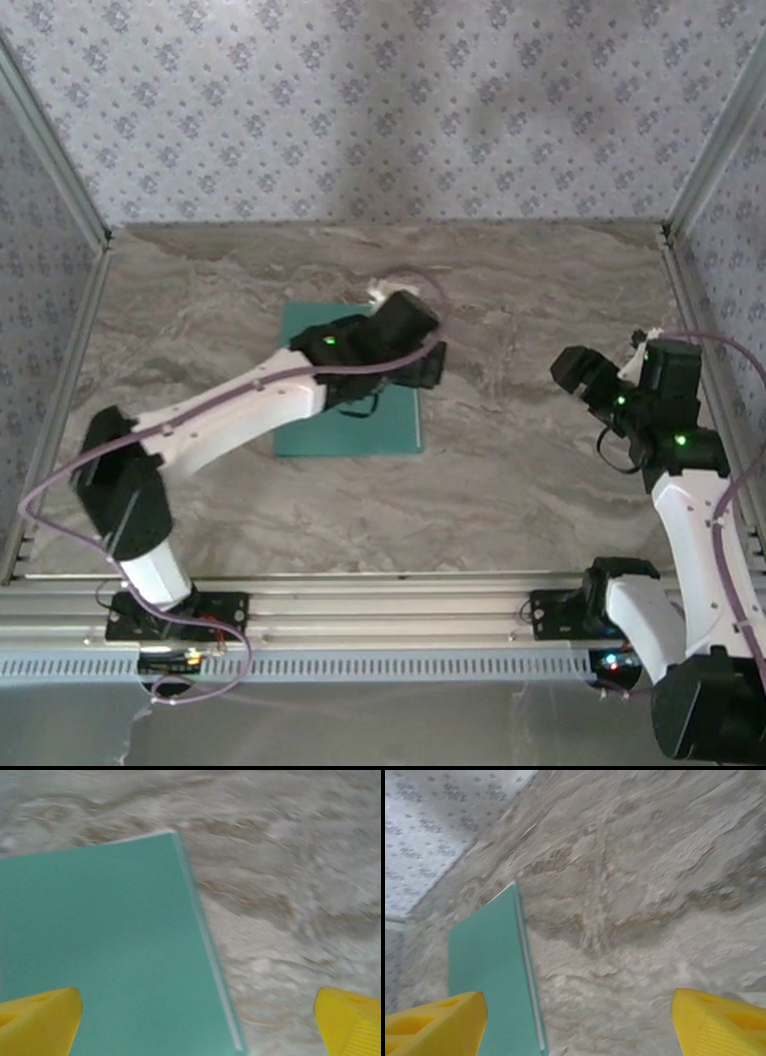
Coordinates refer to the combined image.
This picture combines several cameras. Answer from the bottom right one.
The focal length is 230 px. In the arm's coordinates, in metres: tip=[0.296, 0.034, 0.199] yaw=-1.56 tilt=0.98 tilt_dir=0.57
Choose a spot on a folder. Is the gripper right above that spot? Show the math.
Folder: at (483, 966)
Spot straight below the gripper: (692, 995)
Offset right in the image ≈ -0.374 m
Offset up in the image ≈ 0.060 m
Image right, in the arm's axes = (cos(yaw), sin(yaw)) = (cos(-1.56), sin(-1.56)) = (0.011, -1.000)
Image up, in the arm's axes = (-sin(yaw), cos(yaw)) = (1.000, 0.011)
Move = offset right × image right + offset up × image up = -0.374 × (0.011, -1.000) + 0.060 × (1.000, 0.011) = (0.056, 0.375) m
Goal = tip + move = (0.296, 0.034) + (0.056, 0.375) = (0.352, 0.409) m
Distance to move = √(0.056² + 0.375²) = 0.379 m
Lined up (within 0.02 m)? 0.379 ≥ 0.02, so no
